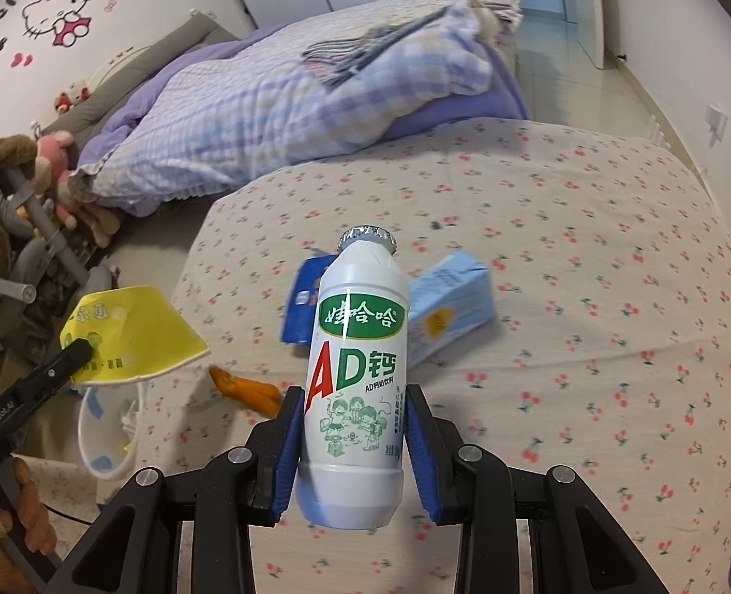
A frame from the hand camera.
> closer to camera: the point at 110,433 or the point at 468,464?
point at 468,464
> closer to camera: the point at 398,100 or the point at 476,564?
point at 476,564
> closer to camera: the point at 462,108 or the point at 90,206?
point at 462,108
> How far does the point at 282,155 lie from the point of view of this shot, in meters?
0.459
